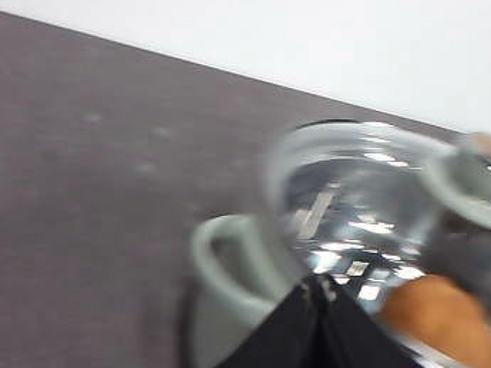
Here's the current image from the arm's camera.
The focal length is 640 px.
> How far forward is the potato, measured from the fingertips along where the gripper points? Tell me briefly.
The potato: 0.193 meters.
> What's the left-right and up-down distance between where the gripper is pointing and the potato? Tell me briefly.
0.073 meters to the right and 0.139 meters down, then it's aligned.
